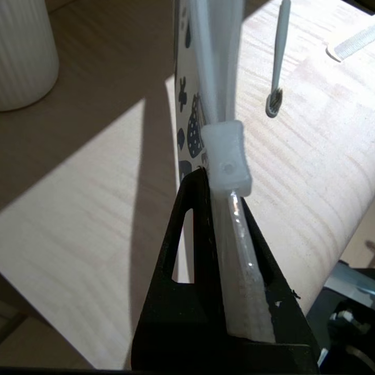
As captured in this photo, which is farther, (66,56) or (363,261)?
(363,261)

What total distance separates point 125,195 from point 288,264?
12.9 centimetres

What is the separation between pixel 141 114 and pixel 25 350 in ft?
2.66

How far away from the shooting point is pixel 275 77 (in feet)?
1.09

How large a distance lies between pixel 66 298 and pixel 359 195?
0.24 meters

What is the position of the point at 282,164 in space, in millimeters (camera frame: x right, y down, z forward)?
(79, -19, 286)

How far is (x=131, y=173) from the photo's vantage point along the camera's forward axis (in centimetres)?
26.3

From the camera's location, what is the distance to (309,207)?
26.9 centimetres

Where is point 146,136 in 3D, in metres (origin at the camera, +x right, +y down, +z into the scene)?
(-0.035, -0.042, 0.282)

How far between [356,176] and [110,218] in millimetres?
209

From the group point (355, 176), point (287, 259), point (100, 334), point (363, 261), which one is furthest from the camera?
point (363, 261)

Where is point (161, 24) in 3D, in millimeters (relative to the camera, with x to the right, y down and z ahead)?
(-27, -172, 357)

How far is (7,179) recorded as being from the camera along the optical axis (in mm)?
247

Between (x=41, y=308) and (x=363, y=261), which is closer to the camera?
(x=41, y=308)

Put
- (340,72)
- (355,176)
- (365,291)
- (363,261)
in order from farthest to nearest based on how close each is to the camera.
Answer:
(363,261)
(365,291)
(340,72)
(355,176)

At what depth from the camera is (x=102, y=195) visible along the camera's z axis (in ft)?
0.82

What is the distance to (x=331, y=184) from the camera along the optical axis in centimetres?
28.3

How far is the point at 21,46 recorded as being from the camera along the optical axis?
0.24m

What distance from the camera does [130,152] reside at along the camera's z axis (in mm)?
273

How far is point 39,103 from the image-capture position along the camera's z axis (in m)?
0.29

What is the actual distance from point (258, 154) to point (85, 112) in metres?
0.15

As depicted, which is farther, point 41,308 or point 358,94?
point 358,94

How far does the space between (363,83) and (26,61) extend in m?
0.32
